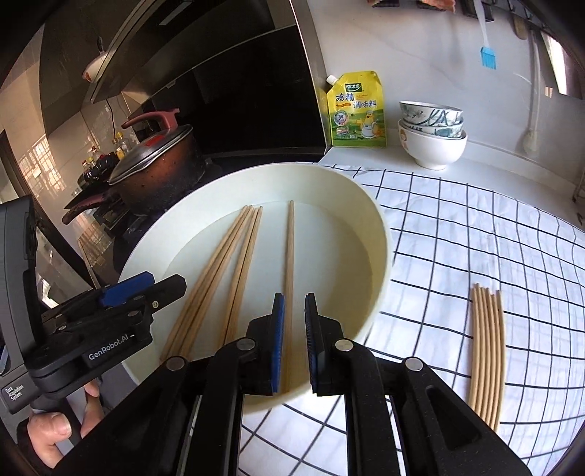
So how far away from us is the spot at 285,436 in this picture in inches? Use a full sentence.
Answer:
The spot at 285,436 lies at roughly 5.5 in from the camera.
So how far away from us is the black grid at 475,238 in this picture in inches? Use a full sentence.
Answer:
The black grid at 475,238 lies at roughly 8.7 in from the camera.
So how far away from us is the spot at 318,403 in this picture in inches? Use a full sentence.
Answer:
The spot at 318,403 lies at roughly 6.2 in from the camera.
